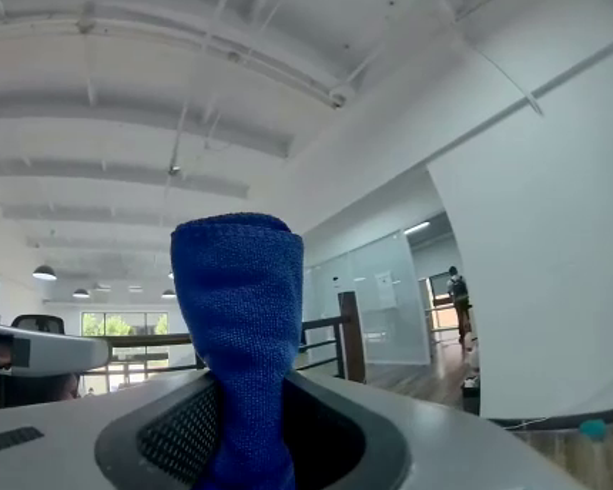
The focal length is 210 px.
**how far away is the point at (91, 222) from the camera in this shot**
324.7 cm

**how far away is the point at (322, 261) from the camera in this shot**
533.0 cm

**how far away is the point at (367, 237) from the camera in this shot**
438.8 cm

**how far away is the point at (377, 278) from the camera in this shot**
422.3 cm

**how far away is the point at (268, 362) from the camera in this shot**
8.7 cm

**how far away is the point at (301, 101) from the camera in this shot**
257.3 cm

